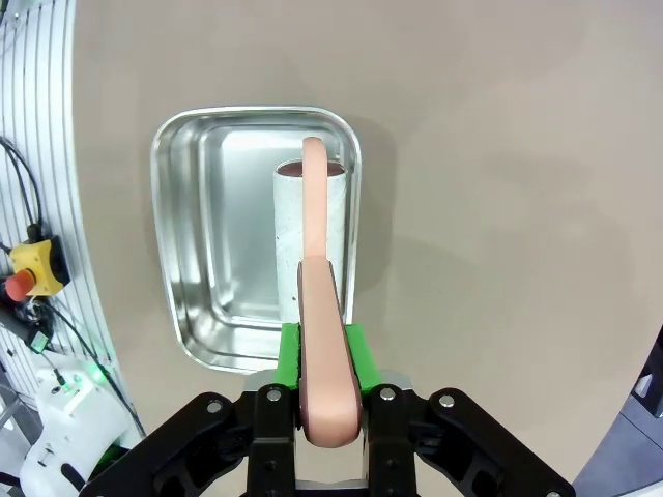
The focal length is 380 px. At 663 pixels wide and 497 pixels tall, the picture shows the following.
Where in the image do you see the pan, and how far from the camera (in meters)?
(198, 260), 0.278 meters

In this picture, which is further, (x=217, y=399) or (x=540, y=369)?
(x=540, y=369)

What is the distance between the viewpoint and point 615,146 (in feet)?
0.77

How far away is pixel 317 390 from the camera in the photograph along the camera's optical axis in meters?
0.11

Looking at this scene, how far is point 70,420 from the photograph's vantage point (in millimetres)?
479

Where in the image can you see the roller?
(295,222)

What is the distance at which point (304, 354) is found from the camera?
0.404 feet

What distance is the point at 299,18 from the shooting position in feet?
0.73

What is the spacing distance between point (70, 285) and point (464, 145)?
58.1cm

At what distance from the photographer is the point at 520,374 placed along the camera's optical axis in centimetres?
32.2

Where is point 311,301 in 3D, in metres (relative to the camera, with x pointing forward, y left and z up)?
(0.148, 0.008, -0.018)

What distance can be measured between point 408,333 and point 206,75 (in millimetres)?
260

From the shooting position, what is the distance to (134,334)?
13.08 inches

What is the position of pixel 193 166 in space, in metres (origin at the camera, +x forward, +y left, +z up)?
(0.256, 0.101, 0.065)

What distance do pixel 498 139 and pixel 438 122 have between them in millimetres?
47

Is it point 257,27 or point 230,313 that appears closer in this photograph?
point 257,27

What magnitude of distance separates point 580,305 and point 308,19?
0.33 m

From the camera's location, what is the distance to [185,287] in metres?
0.26

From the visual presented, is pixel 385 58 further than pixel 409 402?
Yes
